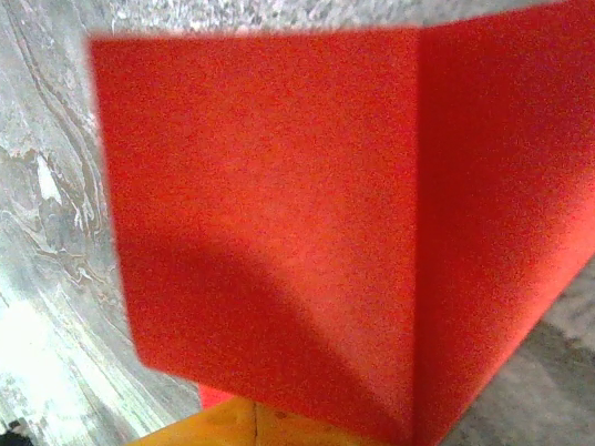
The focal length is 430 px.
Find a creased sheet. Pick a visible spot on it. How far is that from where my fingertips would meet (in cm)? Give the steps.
Where the fingertips would meet: at (257, 415), depth ≈ 9.3 cm
Creased sheet: at (263, 206), depth ≈ 6.9 cm
Forward = object depth - fingertip depth = 6.9 - 9.3 = -2.4 cm
Right of the fingertips ≈ 0.1 cm
Down from the fingertips ≈ -4.2 cm
Straight-line distance = √(forward² + right² + down²) = √((-2.4)² + 0.1² + (-4.2)²) = 4.8 cm
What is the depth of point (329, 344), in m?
0.069
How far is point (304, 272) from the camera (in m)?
0.068
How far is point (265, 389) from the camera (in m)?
0.080
